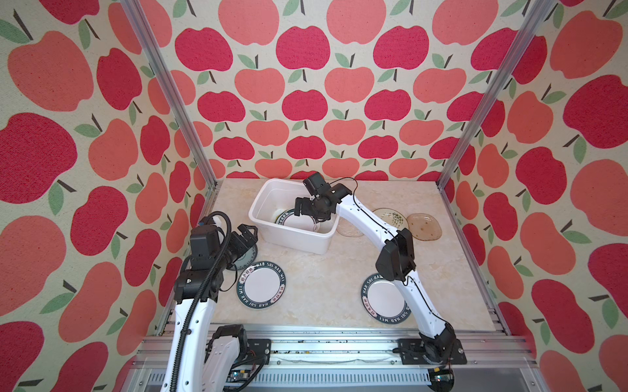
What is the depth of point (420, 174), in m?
1.236
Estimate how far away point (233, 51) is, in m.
0.827
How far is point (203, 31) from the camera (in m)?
0.776
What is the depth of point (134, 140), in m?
0.738
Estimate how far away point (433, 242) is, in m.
1.017
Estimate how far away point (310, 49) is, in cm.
83.1
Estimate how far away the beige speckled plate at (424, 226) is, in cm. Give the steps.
Endpoints: (411, 214), (436, 239)
Real size ≈ 14.8 cm
Apparent size = √((436 − 411)² + (239 − 214)²) = 35 px
Focal length ≈ 240 px
Distance from the camera = focal length × real size ÷ apparent size = 240 × 14.8 ÷ 35 = 101.5 cm
